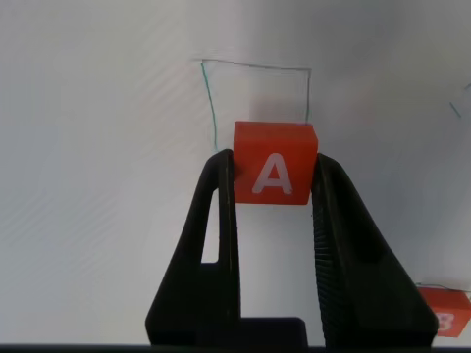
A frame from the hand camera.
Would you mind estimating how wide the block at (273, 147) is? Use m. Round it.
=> about 0.03 m
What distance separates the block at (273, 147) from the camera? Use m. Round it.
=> about 0.12 m
